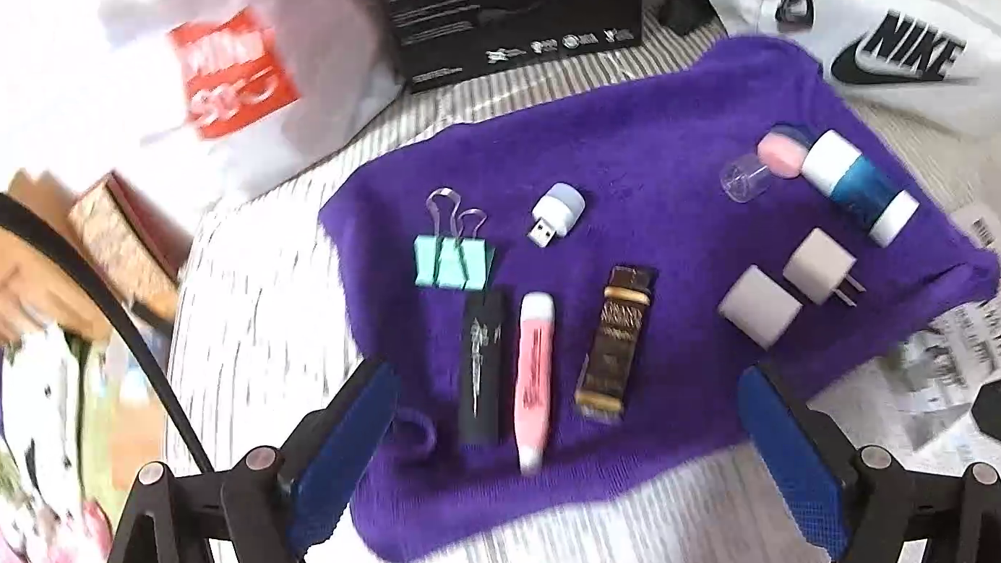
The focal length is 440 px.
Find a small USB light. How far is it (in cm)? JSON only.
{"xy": [555, 215], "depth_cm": 23.9}
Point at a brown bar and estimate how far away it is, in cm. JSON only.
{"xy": [612, 343], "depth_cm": 20.5}
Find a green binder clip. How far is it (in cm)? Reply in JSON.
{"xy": [453, 248], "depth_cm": 23.3}
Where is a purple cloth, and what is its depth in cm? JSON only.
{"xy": [646, 142], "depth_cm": 28.6}
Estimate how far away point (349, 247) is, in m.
0.23
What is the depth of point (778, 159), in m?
0.26
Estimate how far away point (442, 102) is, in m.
0.34
